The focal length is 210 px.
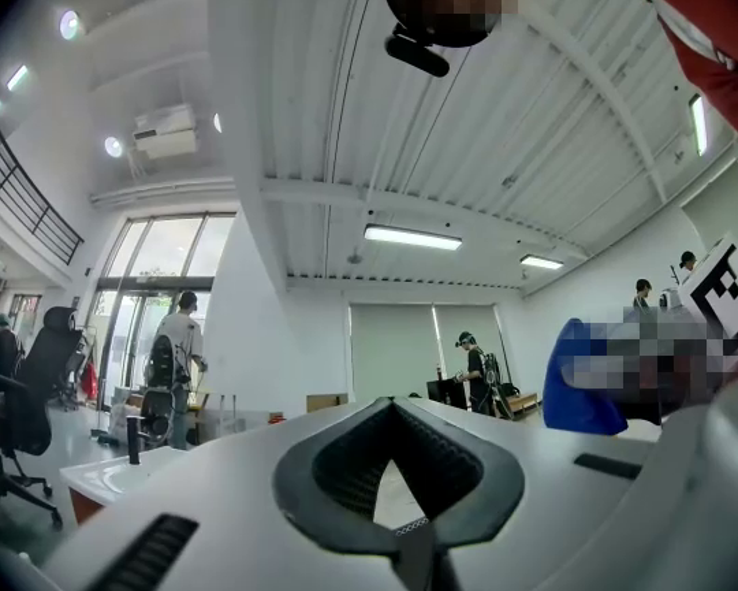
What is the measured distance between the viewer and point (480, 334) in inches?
158.00

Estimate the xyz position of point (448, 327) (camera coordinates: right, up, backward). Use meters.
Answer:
(1.589, -0.647, -3.919)

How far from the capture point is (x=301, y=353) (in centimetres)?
303.3

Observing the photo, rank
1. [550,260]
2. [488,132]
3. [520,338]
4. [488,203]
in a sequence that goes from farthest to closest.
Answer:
[520,338], [550,260], [488,203], [488,132]

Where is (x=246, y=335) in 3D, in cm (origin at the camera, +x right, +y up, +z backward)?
(-186.8, -60.8, -292.8)

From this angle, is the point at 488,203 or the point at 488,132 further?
the point at 488,203

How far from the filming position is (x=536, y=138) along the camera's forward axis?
4.289ft

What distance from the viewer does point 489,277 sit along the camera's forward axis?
3872 millimetres

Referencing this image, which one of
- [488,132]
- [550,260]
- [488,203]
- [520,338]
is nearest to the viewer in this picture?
[488,132]

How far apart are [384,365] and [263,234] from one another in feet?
8.61

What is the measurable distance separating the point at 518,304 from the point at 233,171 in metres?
5.87

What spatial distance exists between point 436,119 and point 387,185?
0.77 meters

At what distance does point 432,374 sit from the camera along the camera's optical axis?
348.2 centimetres

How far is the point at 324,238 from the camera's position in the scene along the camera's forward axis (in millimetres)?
2603

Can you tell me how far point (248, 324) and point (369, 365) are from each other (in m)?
2.03

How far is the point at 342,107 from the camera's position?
1.24 metres

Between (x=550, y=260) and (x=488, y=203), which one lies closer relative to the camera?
(x=488, y=203)

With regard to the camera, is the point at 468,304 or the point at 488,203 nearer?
the point at 488,203

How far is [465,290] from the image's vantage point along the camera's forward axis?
164.58 inches

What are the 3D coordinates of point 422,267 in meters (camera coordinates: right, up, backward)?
(0.908, 0.477, -3.405)

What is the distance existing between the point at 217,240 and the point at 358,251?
331.4 centimetres

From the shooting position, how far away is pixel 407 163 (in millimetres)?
1705

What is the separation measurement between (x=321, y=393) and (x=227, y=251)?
2.96m
